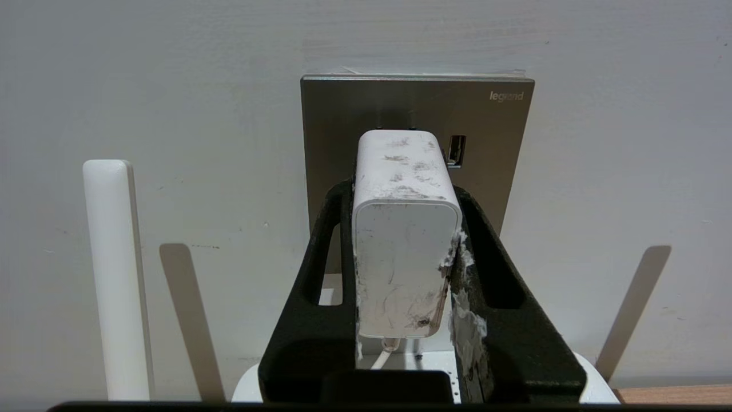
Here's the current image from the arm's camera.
For the adapter at [406, 257], is its width over 4 cm? Return a boolean. Answer: False
Actual length of the adapter at [406, 257], please. Report lengths in centimeters. Answer: 6.2
In terms of distance to the camera, which is greater: the grey wall socket at [497, 131] or the adapter at [406, 257]? Answer: grey wall socket
